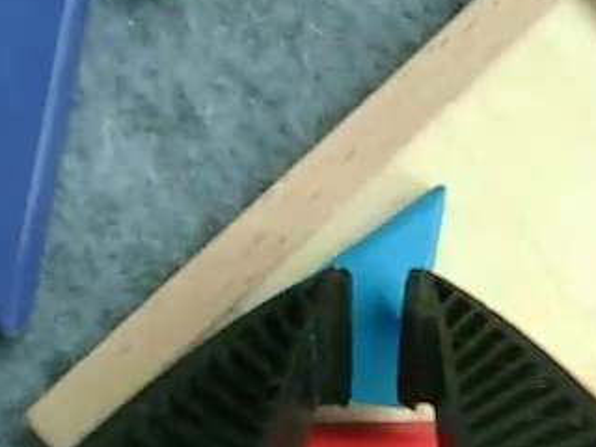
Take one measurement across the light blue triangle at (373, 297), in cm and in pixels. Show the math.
Actual size ≈ 2.8 cm
Endpoints: (350, 399), (393, 216)
Apparent size = √((393 − 350)² + (399 − 216)²) = 188 px
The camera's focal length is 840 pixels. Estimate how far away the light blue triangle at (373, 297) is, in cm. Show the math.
Depth = focal length × actual size / apparent size = 840 × 2.8 / 188 = 12.5 cm
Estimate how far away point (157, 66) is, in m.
0.14
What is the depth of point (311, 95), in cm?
13.8
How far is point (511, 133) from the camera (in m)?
0.14
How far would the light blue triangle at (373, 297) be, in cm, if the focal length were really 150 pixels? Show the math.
Depth = focal length × actual size / apparent size = 150 × 2.8 / 188 = 2.2 cm
